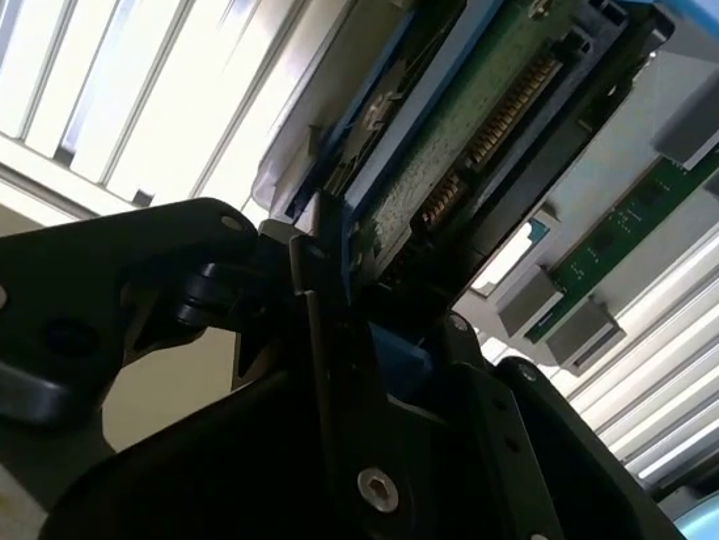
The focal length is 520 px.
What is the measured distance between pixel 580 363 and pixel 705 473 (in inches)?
7.19

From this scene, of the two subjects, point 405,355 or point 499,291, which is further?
point 499,291

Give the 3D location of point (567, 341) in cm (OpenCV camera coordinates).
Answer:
(11.2, 3.8, 28.5)

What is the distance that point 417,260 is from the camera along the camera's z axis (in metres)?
0.12

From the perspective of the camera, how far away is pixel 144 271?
0.09 metres

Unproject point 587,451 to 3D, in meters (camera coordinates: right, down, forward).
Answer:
(0.042, 0.034, 0.098)

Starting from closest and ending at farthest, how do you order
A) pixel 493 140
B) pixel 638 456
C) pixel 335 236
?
1. pixel 493 140
2. pixel 335 236
3. pixel 638 456

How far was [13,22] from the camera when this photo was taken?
21.8 cm

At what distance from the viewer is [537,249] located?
26.4 centimetres

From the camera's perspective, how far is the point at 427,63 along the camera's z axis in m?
0.14

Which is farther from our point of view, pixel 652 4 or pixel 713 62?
pixel 713 62

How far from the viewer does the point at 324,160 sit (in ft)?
0.64

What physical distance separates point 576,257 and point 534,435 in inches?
7.14

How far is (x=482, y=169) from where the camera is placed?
111 mm

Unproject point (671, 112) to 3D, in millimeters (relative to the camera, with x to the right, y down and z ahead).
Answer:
(137, -70, 231)

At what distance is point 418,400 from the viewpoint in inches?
4.61

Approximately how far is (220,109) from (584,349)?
0.726ft

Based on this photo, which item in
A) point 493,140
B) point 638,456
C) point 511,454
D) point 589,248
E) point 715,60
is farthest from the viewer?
point 638,456

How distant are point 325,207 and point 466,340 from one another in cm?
5.2

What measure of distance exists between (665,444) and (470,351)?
0.32 metres

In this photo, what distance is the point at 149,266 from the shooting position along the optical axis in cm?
9.0

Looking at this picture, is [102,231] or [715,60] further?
[715,60]

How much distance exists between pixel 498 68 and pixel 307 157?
4.04 inches
